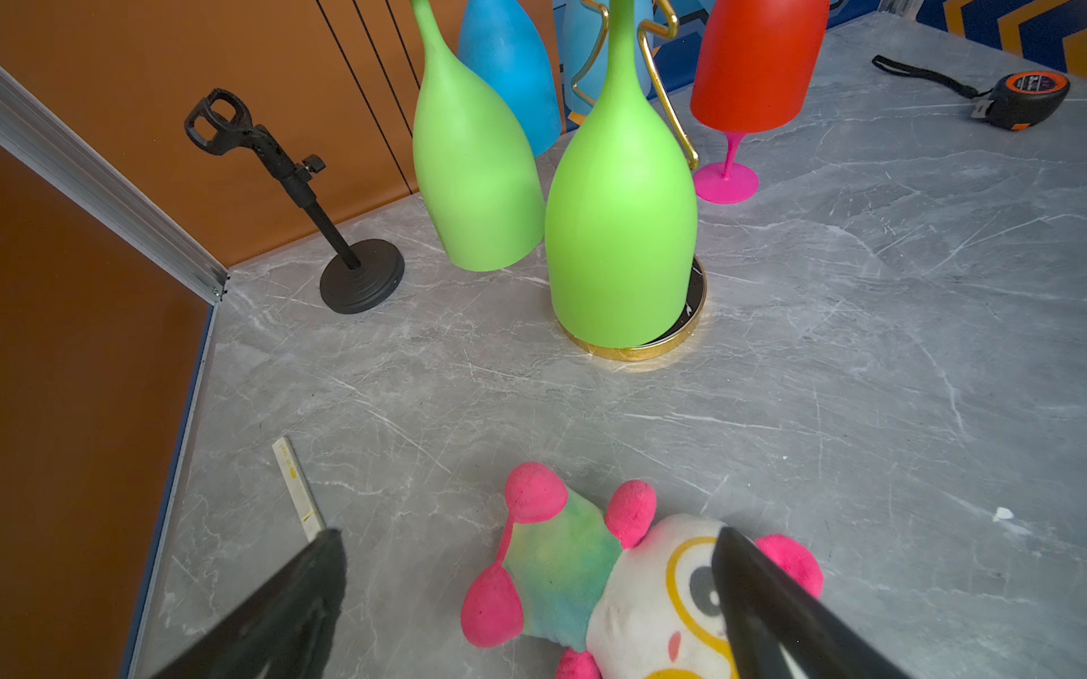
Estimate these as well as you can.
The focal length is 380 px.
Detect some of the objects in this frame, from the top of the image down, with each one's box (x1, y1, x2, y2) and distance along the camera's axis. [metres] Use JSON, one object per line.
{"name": "black microphone stand", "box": [185, 88, 405, 314], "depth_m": 0.483}
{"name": "white plastic strip", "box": [272, 436, 325, 542], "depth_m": 0.338}
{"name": "colorful plush toy", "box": [461, 463, 823, 679], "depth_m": 0.213}

